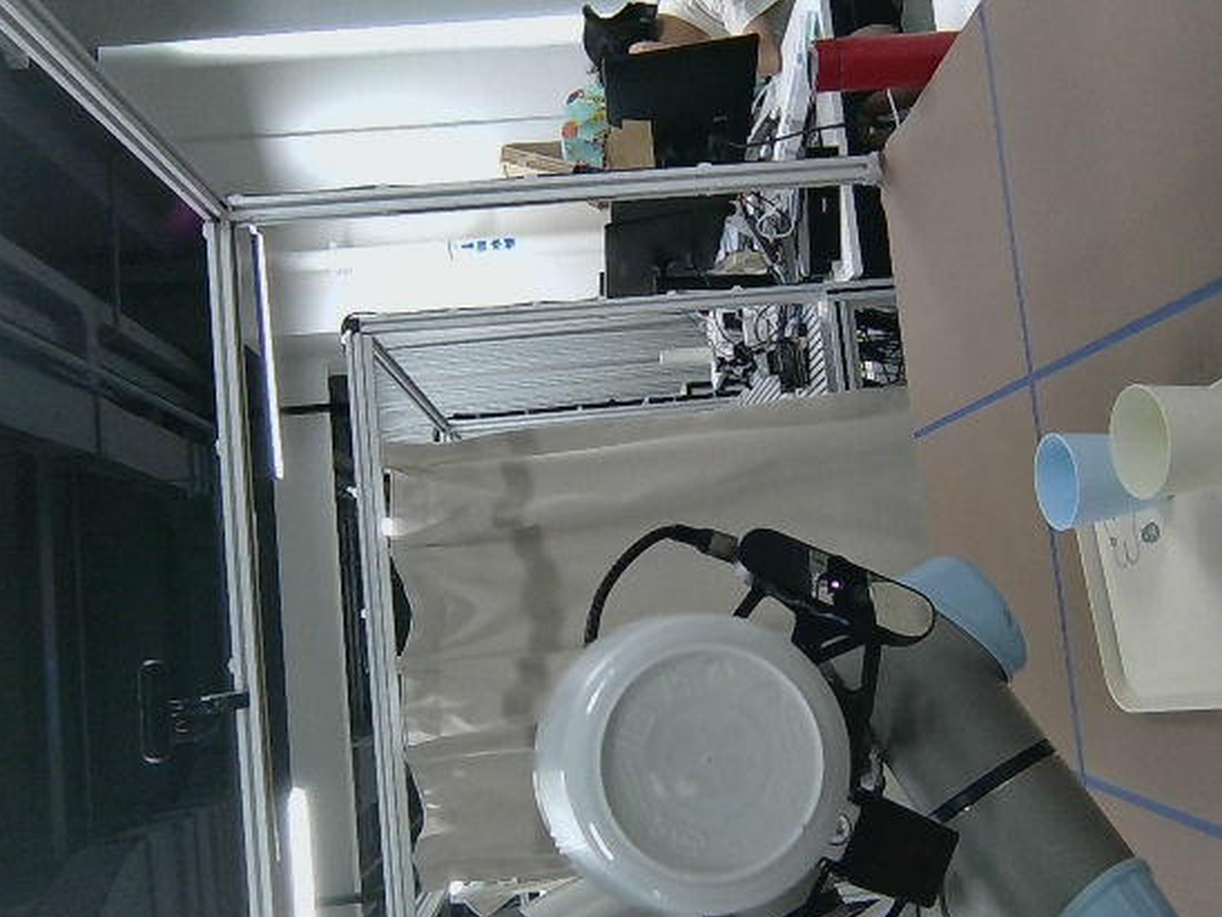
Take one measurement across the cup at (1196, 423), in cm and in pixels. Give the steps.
Actual span ≈ 6.5 cm
Opposite edges: (1196, 387), (1196, 487)
Span in the image = 487 − 387 = 100 px
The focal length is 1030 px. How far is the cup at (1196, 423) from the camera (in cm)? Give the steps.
Distance = focal length × actual span / span in the image = 1030 × 6.5 / 100 = 67.0 cm
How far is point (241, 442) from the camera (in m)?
1.345
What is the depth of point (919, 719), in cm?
49.6
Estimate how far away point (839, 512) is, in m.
2.009
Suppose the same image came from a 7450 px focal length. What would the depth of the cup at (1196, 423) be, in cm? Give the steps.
Distance = focal length × actual span / span in the image = 7450 × 6.5 / 100 = 484.2 cm
